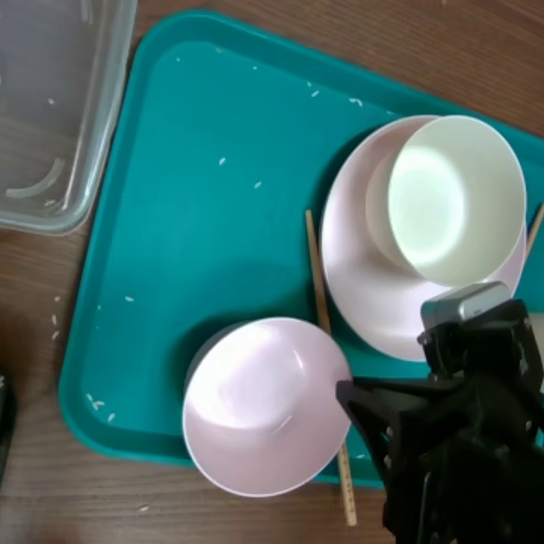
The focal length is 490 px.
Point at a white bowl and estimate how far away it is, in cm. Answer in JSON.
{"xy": [263, 416], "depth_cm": 35.7}
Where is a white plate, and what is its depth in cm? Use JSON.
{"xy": [378, 293], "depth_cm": 38.0}
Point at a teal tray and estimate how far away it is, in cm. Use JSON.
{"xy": [250, 112], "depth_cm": 34.8}
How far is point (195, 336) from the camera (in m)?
0.349
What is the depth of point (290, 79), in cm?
35.5
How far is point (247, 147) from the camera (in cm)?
34.9
